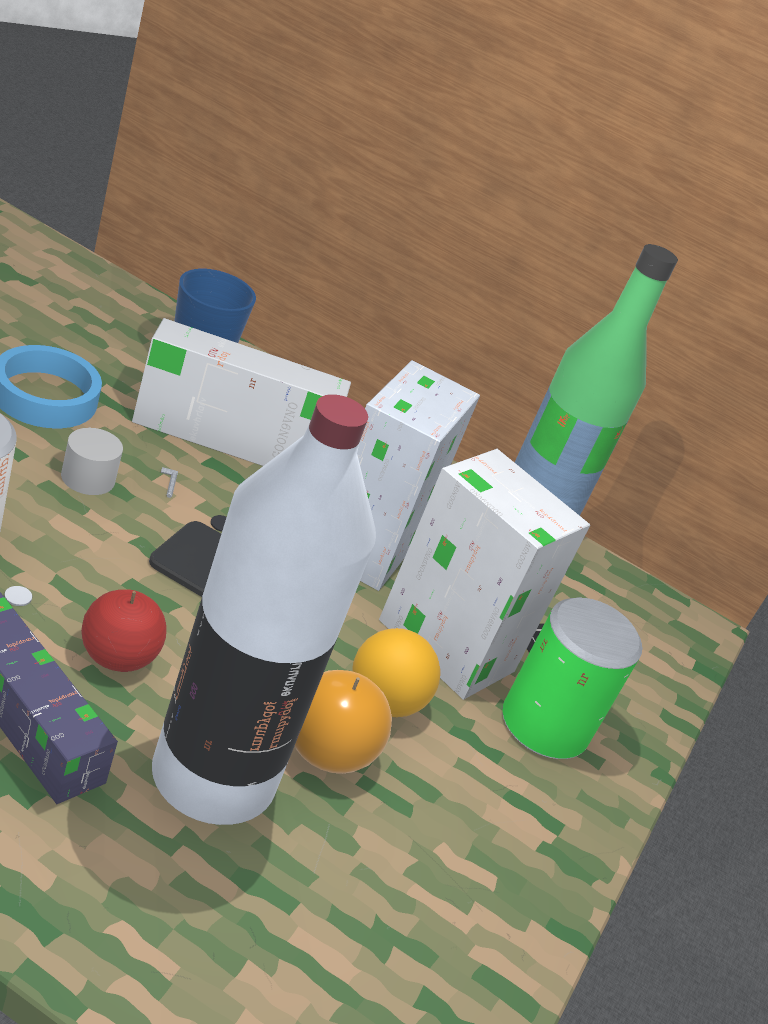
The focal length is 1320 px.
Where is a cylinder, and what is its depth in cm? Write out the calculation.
Position in the image: (91, 461)
Edge pixels: (85, 493), (98, 429)
Apparent span = √((98 − 85)² + (493 − 429)²) = 65 px
True span ≈ 5.5 cm
Distance from the camera = focal length × true span ÷ apparent span = 1320 × 5.5 ÷ 65 = 111.7 cm
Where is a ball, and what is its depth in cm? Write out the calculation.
Position in the image: (400, 669)
Edge pixels: (372, 636), (429, 700)
Apparent span = √((429 − 372)² + (700 − 636)²) = 86 px
True span ≈ 6.4 cm
Distance from the camera = focal length × true span ÷ apparent span = 1320 × 6.4 ÷ 86 = 98.2 cm
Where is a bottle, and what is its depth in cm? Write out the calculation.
Position in the image: (596, 389)
Edge pixels: (565, 353), (642, 392)
Apparent span = √((642 − 565)² + (392 − 353)²) = 86 px
True span ≈ 7.4 cm
Distance from the camera = focal length × true span ÷ apparent span = 1320 × 7.4 ÷ 86 = 113.6 cm
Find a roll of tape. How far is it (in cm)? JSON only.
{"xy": [42, 407], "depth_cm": 114.2}
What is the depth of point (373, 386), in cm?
164.0
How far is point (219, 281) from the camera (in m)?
1.249
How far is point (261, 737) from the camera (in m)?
0.832
